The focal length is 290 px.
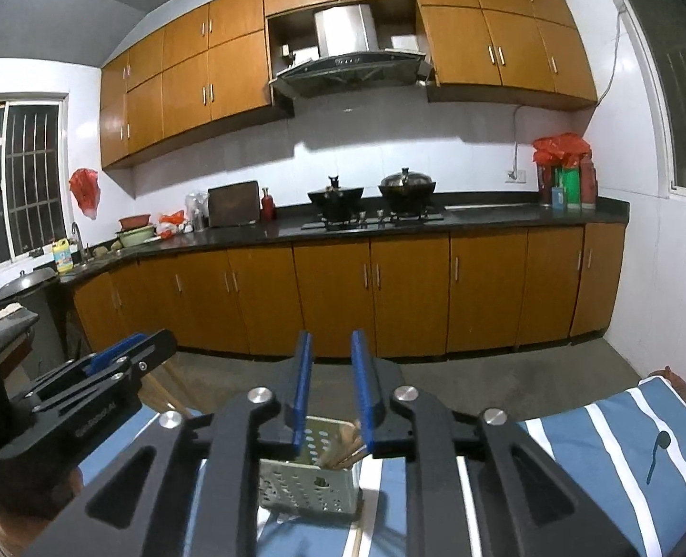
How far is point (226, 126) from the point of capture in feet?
5.366

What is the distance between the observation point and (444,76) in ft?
3.931

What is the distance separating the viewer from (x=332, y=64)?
1199mm

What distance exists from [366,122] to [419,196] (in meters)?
0.660

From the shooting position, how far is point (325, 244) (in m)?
1.386

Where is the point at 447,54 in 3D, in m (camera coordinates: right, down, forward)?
(0.573, -1.185, 1.144)

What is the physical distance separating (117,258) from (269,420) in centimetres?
204.8

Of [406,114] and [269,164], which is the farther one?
[269,164]

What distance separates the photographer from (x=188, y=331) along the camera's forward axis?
67.97 inches

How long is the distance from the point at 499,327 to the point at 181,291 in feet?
6.125

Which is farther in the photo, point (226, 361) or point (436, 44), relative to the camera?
point (226, 361)

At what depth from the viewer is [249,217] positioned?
6.308 feet

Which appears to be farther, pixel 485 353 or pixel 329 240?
pixel 485 353

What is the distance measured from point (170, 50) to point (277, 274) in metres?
1.780

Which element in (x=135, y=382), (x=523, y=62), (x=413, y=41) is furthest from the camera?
(x=413, y=41)

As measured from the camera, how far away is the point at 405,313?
4.759 feet

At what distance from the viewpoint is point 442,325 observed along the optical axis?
144.5 centimetres

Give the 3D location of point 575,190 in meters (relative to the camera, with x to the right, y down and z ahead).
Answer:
(1.478, -0.534, 1.347)

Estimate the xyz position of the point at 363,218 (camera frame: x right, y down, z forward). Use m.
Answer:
(0.106, -0.309, 1.496)

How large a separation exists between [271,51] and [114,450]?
1.909m

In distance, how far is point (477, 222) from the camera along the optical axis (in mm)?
1264

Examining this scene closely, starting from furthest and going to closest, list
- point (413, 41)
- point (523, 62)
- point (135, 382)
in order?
point (413, 41)
point (523, 62)
point (135, 382)

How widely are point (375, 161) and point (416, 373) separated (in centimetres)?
129.0
